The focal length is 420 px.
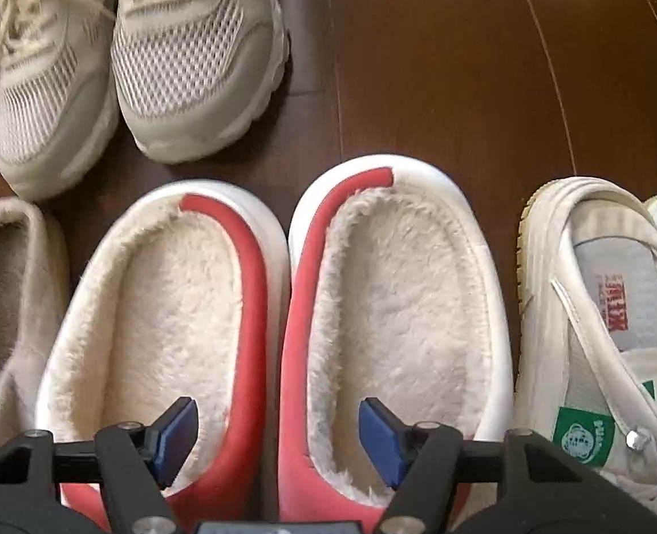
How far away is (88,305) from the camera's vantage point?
0.555ft

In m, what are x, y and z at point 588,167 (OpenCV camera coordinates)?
(0.169, -0.068, 0.231)

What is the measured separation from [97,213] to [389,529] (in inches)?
10.20

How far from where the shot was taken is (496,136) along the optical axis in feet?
0.774

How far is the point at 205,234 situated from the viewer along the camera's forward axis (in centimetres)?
18.8

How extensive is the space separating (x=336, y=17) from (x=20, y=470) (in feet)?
0.938

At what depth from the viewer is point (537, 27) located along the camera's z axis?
239 mm

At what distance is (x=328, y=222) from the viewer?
17.2 centimetres

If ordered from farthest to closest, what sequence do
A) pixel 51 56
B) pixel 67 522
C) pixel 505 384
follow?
pixel 51 56, pixel 505 384, pixel 67 522

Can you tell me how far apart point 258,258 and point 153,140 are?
9.4 cm

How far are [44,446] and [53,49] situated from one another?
247 mm

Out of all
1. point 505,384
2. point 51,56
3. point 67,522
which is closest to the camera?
point 67,522

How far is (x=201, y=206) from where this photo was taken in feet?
0.596

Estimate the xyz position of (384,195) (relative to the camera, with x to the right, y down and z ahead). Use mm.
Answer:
(25, -31, 179)

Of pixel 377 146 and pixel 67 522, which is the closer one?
pixel 67 522

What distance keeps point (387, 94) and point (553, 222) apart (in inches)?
4.90

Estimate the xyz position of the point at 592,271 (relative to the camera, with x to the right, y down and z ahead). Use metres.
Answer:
(0.121, -0.001, 0.166)

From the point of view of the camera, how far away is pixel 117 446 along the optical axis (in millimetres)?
76

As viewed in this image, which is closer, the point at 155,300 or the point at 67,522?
the point at 67,522

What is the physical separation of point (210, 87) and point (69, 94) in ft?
0.310

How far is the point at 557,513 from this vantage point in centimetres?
5.4

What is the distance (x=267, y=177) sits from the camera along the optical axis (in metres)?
0.239

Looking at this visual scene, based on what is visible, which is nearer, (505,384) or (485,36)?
(505,384)
